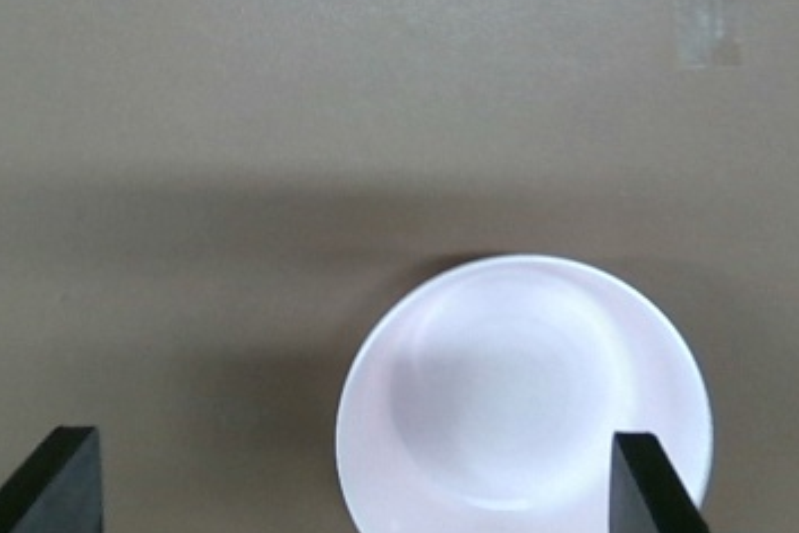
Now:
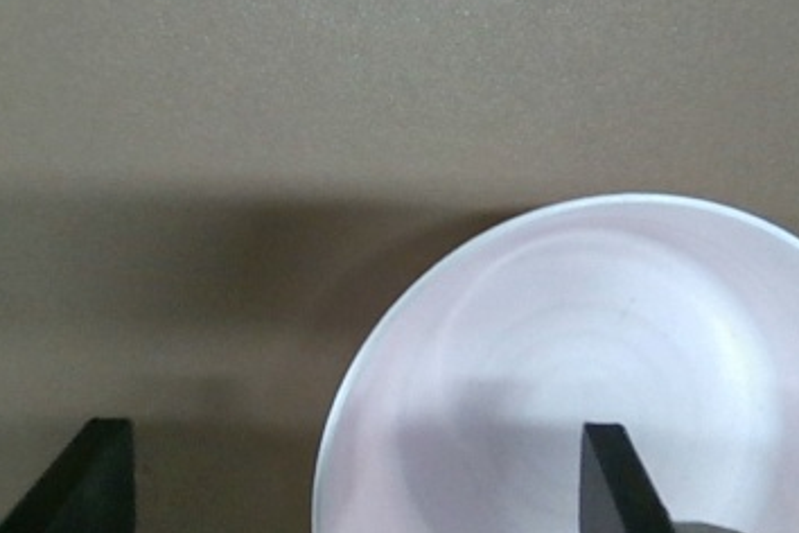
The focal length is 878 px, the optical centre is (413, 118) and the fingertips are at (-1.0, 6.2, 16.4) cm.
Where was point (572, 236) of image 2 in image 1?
[506, 271]
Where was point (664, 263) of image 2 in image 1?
[564, 289]
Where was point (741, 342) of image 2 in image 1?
[614, 342]
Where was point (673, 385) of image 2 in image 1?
[569, 365]
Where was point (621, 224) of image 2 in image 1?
[538, 267]
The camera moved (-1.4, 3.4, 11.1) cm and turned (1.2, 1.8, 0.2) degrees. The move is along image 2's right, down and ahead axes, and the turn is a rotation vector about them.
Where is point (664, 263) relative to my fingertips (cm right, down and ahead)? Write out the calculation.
Same point in image 1: (564, 289)
Lens distortion: small
Corrected for the turn = (564, 289) rotated by (-1.2, -1.8, -0.2) degrees = (537, 307)
Shift in x = 537 - 664 = -127 px
Pixels from centre = 537 - 413 = 124 px
Depth = (focal length * move right - pixels from centre * move ahead) / shift = (878 * (-1.4) - 124 * 11.1) / (-127) = (-1229.2 - 1376.4) / (-127) = -2605.6 / (-127) = 20.5 cm
Right of the camera = (x - centre x) * depth / focal length = (664 - 413) * 20.5 / 878 = 5.9 cm
Down from the camera = (y - centre y) * depth / focal length = (263 - 118) * 20.5 / 878 = 3.4 cm
From the fingertips = (right, down, depth) - fingertips = (5.9, 3.4, 20.5) - (-1.0, 6.2, 16.4) = (6.9, -2.8, 4.1) cm
Between the fingers? no
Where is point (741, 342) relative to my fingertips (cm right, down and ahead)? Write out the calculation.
Same point in image 1: (614, 342)
Lens distortion: small
Corrected for the turn = (614, 342) rotated by (-1.2, -1.8, -0.2) degrees = (587, 359)
Shift in x = 587 - 741 = -154 px
Pixels from centre = 587 - 413 = 174 px
Depth = (focal length * move right - pixels from centre * move ahead) / shift = (878 * (-1.4) - 174 * 11.1) / (-154) = (-1229.2 - 1931.4) / (-154) = -3160.6 / (-154) = 20.5 cm
Right of the camera = (x - centre x) * depth / focal length = (741 - 413) * 20.5 / 878 = 7.7 cm
Down from the camera = (y - centre y) * depth / focal length = (342 - 118) * 20.5 / 878 = 5.2 cm
From the fingertips = (right, down, depth) - fingertips = (7.7, 5.2, 20.5) - (-1.0, 6.2, 16.4) = (8.7, -1.0, 4.1) cm
Between the fingers? no
